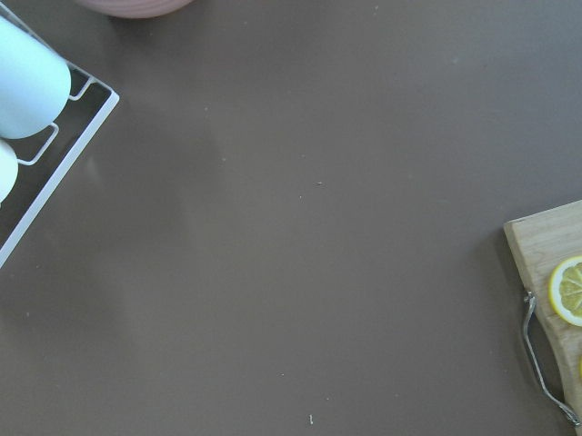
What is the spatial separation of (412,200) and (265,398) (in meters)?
0.218

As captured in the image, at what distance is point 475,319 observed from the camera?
37.2 centimetres

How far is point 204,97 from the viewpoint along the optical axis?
400mm

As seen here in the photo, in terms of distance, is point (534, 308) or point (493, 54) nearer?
point (534, 308)

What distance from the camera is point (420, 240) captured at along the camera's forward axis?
381mm

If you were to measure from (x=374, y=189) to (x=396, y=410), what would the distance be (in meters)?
0.193

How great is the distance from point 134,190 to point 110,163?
0.112ft

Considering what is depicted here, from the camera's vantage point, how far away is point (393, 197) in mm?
386

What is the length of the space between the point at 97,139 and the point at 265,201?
16.8cm

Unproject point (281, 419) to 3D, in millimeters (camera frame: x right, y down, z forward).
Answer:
(-9, 170, 362)

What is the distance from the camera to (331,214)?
0.385m

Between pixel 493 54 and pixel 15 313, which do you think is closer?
pixel 15 313

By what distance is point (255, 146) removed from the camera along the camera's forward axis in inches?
15.49

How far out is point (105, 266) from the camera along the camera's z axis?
380 millimetres

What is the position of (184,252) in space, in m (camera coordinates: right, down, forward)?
(-0.097, 0.028, 0.381)

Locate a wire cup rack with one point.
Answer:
(55, 171)

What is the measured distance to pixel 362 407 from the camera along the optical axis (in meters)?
0.363
